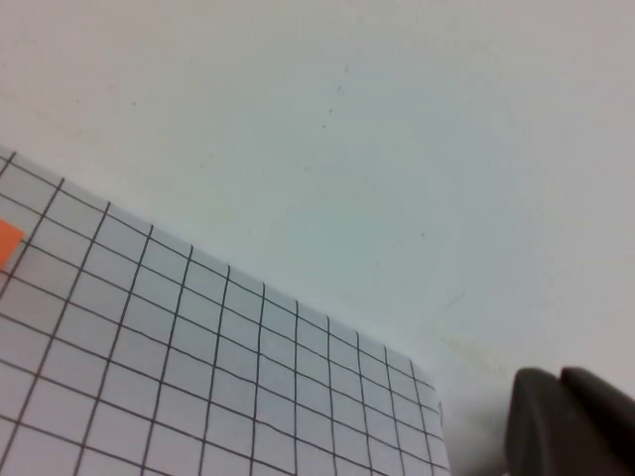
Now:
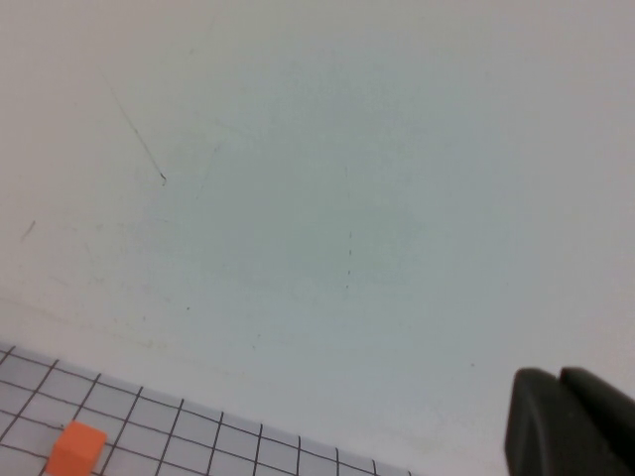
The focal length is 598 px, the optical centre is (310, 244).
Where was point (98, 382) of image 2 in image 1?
[12, 163]
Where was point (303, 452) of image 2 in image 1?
[229, 282]
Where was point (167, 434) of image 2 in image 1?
[89, 240]
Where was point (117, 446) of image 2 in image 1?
[32, 244]
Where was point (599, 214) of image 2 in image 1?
[611, 120]
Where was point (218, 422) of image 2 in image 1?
[147, 236]
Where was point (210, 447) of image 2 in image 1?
[136, 262]
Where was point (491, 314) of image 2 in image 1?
[462, 194]
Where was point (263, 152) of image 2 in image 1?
out of view
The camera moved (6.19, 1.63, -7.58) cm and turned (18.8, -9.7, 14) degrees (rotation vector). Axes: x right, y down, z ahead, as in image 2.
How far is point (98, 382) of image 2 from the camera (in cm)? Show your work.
Match in image 1: (12, 163)
Lens distortion: small
Corrected for the turn = (12, 163) rotated by (-18.8, 9.7, -14) degrees = (137, 419)
Disparity in x = 137 - 98 = 39 px
Pixels from centre = 137 - 310 = -173 px
Depth = (focal length * move right - pixels from centre * move ahead) / disparity = (598 * 6.19 - (-173) * (-7.58)) / 39 = (3701.62 - 1311.34) / 39 = 2390.28 / 39 = 61.3 cm
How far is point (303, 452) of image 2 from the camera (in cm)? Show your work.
Match in image 1: (229, 282)
Lens distortion: small
Corrected for the turn = (229, 282) rotated by (-18.8, 9.7, -14) degrees = (366, 496)
Disparity in x = 366 - 303 = 63 px
Pixels from centre = 366 - 310 = 56 px
Depth = (focal length * move right - pixels from centre * move ahead) / disparity = (598 * 6.19 - 56 * (-7.58)) / 63 = (3701.62 - (-424.48)) / 63 = 4126.1 / 63 = 65.5 cm
